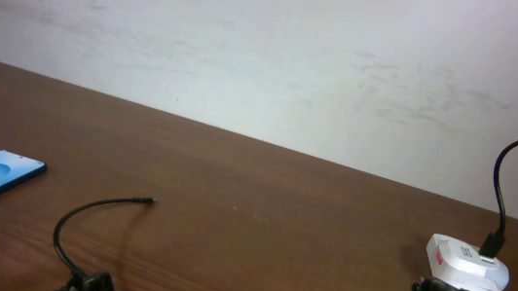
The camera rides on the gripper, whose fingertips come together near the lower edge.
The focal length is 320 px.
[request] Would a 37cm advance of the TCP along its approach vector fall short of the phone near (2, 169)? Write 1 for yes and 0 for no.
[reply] 0
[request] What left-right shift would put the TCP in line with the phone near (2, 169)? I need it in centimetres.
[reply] left by 32.5
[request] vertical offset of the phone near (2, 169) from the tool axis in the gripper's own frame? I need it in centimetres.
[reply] down by 8.2
